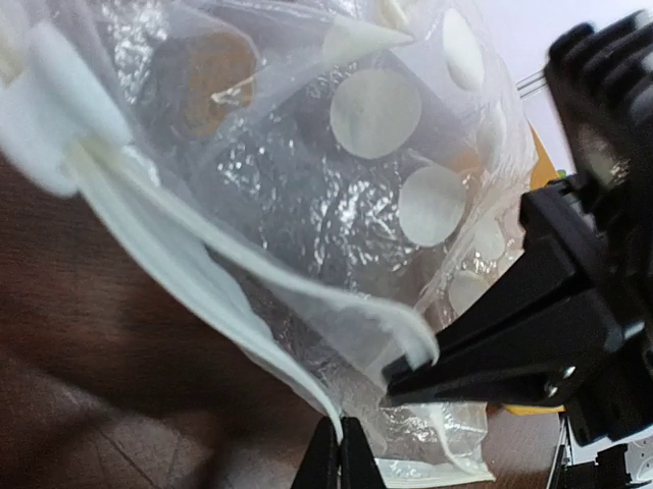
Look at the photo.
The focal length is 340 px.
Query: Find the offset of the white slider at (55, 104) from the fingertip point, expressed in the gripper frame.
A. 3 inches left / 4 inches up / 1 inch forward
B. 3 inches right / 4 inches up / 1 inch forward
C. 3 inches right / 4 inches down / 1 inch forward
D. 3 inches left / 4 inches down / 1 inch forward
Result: A.
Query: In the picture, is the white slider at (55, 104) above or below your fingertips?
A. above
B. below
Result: A.
